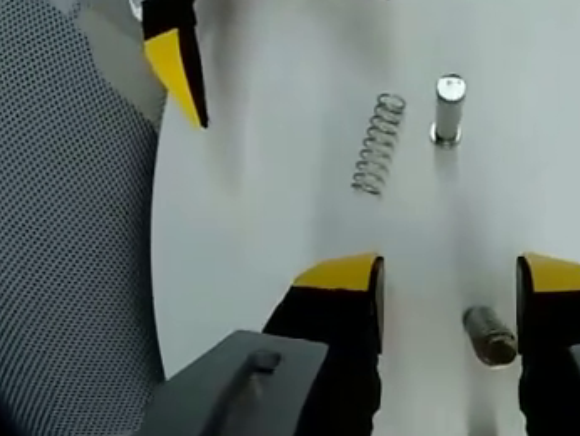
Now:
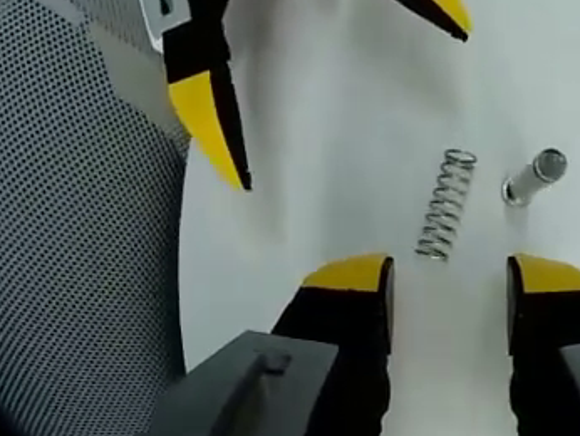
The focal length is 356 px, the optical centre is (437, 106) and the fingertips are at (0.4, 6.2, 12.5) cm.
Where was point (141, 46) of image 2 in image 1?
[125, 26]
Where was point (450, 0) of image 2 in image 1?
out of view
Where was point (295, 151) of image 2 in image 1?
[254, 102]
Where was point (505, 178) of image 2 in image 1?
[433, 120]
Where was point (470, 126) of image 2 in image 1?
[403, 77]
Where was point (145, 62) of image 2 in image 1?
[127, 43]
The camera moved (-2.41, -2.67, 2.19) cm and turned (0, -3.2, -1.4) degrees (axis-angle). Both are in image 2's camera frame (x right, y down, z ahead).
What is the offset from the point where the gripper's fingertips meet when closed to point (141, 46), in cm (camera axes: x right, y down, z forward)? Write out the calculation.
In image 1: (125, 26)
Lens distortion: too large to triangulate
Depth by eye ≈ 17.1 cm
Right of the camera ≈ -19.5 cm
Down from the camera ≈ -3.9 cm
Offset = (right, down, depth) - fingertips = (-19.5, -3.9, 17.1) - (0.4, 6.2, 12.5) = (-19.9, -10.1, 4.6) cm
Would closing now pinch that exact spot? no
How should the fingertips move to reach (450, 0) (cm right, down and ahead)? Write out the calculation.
In image 1: out of view, so can't triangulate
Depth by eye ≈ 14.0 cm
Right of the camera = (x - centre x) · depth / focal length = (450 - 437) · 14.0 / 356 = 0.5 cm
Down from the camera = (y - centre y) · depth / focal length = (0 - 106) · 14.0 / 356 = -4.2 cm
Offset = (right, down, depth) - fingertips = (0.5, -4.2, 14.0) - (0.4, 6.2, 12.5) = (0.1, -10.4, 1.5) cm
Would closing now pinch that exact spot? no
